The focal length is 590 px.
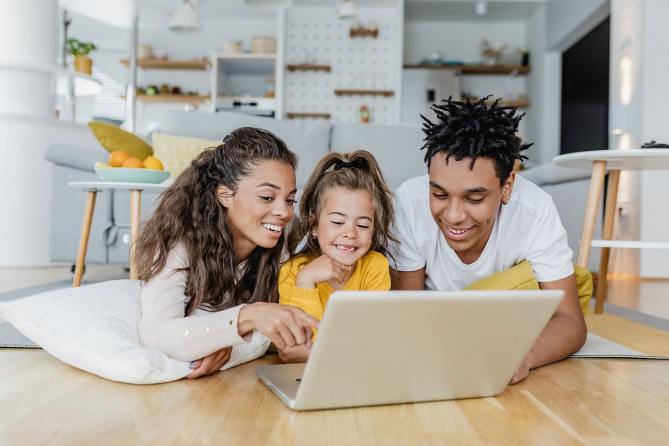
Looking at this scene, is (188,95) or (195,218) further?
(188,95)

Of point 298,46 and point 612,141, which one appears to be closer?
point 612,141

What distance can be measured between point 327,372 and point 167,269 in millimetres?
529

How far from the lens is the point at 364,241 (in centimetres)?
140

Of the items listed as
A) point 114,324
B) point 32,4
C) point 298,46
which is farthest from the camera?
point 298,46

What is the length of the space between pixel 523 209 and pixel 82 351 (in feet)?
3.51

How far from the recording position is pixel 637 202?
400 cm

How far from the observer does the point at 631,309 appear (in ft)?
8.05

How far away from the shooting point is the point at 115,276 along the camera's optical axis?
3266 millimetres

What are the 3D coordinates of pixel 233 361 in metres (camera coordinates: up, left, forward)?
(-0.30, 0.22, 1.29)

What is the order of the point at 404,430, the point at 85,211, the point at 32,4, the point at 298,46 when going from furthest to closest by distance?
the point at 298,46 > the point at 32,4 > the point at 85,211 > the point at 404,430

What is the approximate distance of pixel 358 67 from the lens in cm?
635

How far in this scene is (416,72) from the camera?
251 inches

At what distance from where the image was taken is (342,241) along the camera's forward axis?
4.56 ft

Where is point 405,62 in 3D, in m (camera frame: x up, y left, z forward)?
(1.80, -0.79, 6.60)

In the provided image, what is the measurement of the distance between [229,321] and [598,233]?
2.49 m

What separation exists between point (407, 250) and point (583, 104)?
16.7ft

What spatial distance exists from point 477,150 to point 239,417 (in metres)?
0.75

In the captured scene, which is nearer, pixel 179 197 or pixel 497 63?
pixel 179 197

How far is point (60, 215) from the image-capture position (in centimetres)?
299

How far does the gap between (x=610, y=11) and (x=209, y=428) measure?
4983 millimetres

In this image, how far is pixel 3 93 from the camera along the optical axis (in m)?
3.92

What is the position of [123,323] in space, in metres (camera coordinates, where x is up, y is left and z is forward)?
(-0.23, 0.47, 1.32)
